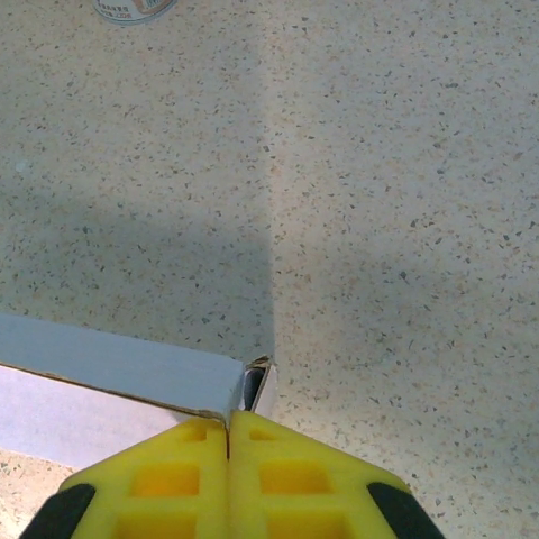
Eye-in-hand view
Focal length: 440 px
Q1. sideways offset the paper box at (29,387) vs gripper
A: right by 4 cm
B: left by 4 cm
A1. B

